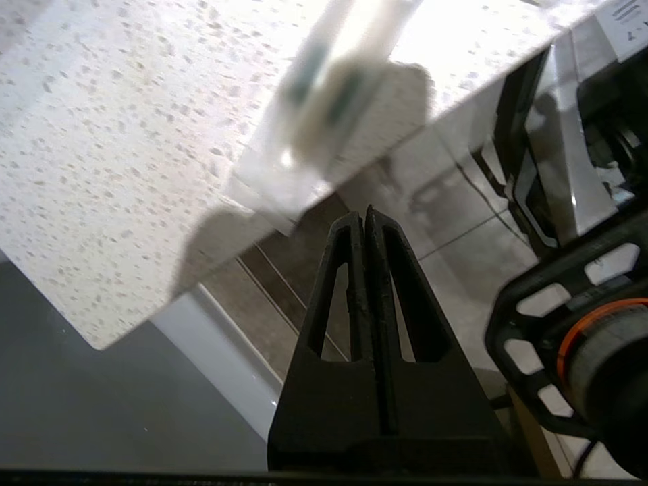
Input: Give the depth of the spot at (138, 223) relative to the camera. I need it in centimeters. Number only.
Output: 24.0
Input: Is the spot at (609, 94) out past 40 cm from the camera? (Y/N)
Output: Y
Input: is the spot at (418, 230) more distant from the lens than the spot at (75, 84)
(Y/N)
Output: Y
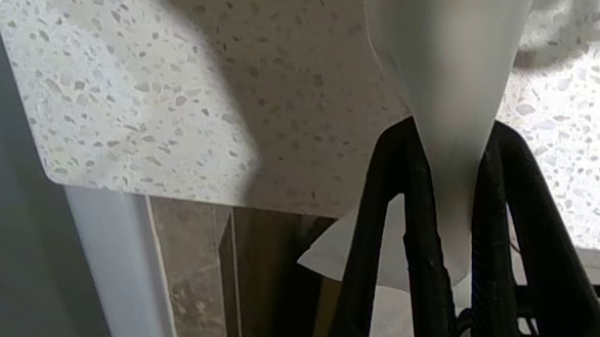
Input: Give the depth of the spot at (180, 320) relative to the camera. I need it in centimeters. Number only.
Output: 75.9
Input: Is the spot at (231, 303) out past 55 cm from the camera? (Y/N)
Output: Y
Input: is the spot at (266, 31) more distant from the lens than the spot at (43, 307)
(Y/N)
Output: N
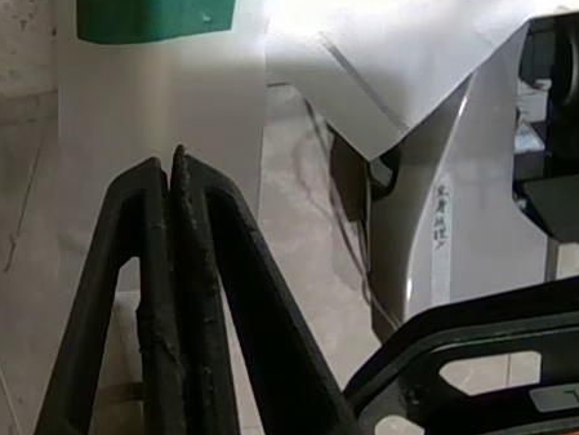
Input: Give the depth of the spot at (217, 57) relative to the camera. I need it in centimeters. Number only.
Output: 15.1
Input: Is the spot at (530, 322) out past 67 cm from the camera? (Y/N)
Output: N
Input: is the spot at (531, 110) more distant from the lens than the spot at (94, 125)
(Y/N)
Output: Y
